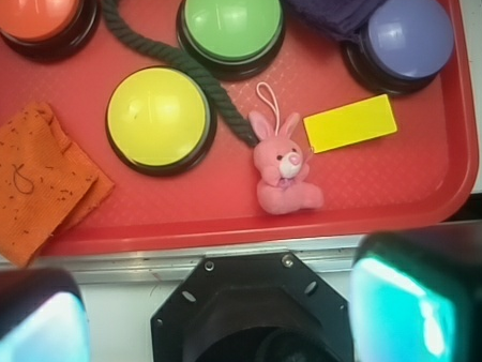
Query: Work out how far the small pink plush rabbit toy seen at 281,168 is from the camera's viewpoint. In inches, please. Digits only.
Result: 10.2
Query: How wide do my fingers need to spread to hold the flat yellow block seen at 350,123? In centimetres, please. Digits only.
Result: 3.2
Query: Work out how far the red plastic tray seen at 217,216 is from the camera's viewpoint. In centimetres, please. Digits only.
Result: 29.4
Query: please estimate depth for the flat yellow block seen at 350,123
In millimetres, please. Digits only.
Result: 280
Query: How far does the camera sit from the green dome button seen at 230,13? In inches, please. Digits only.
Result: 10.4
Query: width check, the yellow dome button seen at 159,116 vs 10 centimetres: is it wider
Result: no
